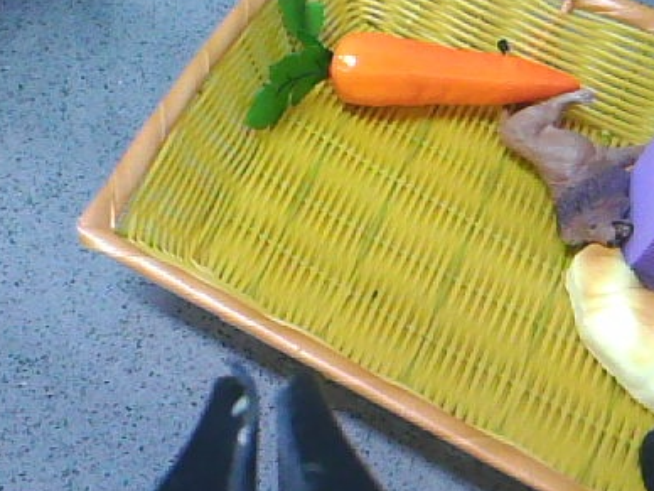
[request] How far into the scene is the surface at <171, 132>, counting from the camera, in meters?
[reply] 0.390
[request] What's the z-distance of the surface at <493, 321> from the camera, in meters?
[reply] 0.422
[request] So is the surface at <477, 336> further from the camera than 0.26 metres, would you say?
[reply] yes
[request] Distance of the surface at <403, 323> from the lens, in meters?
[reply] 0.411
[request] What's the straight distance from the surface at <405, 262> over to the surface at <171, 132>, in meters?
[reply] 0.139
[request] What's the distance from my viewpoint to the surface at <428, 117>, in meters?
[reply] 0.488
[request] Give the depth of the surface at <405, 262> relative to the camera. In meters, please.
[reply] 0.434
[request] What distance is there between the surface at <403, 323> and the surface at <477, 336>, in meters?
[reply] 0.037
